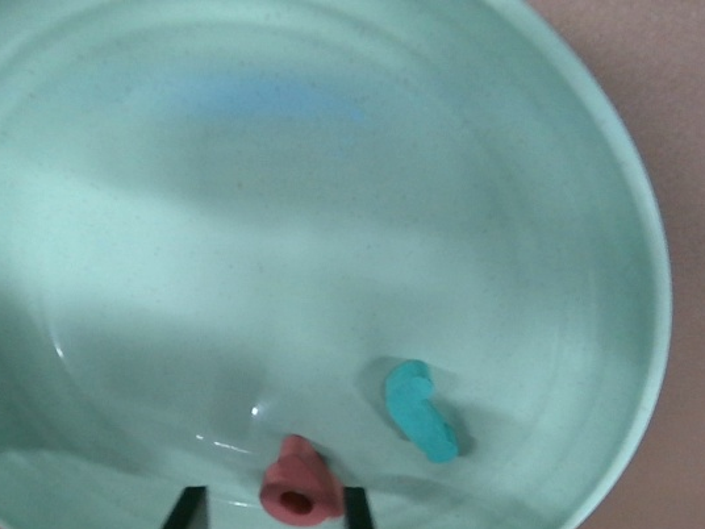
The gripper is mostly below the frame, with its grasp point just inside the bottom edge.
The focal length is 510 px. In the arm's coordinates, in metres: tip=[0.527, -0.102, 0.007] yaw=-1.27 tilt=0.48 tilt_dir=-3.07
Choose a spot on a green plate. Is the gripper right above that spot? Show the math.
Green plate: at (276, 198)
Where the gripper would land: (273, 511)
Error right in the image ≈ 0.004 m
Error up in the image ≈ 0.100 m
Image right, in the arm's axes = (cos(yaw), sin(yaw)) = (cos(-1.27), sin(-1.27)) = (0.296, -0.955)
Image up, in the arm's axes = (-sin(yaw), cos(yaw)) = (0.955, 0.296)
Move = error right * image right + error up * image up = 0.004 * (0.296, -0.955) + 0.100 * (0.955, 0.296) = (0.097, 0.026) m
Goal = tip + move = (0.527, -0.102) + (0.097, 0.026) = (0.624, -0.076) m
Length of the move = sqrt(0.097^2 + 0.026^2) = 0.100 m
Lined up (within 0.02 m)? 0.100 >= 0.02, so no
